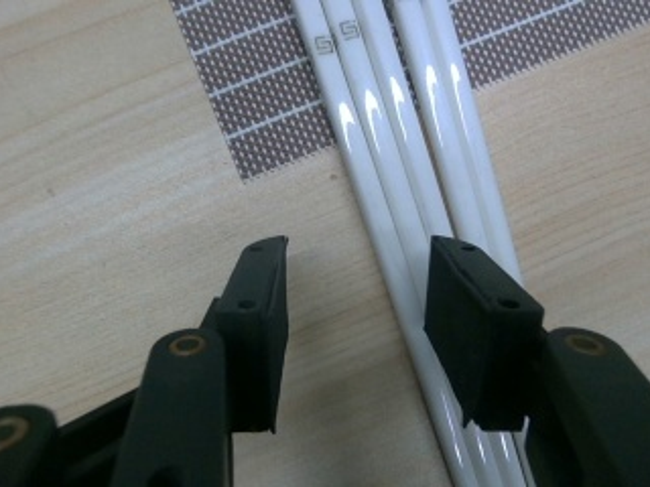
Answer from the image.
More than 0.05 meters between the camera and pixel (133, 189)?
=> yes
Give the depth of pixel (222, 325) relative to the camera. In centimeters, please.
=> approximately 7 centimeters
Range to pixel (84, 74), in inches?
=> approximately 5 inches
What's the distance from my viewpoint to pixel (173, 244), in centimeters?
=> approximately 12 centimeters
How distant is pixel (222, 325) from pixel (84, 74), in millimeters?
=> approximately 91 millimeters
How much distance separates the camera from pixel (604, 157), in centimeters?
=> approximately 12 centimeters
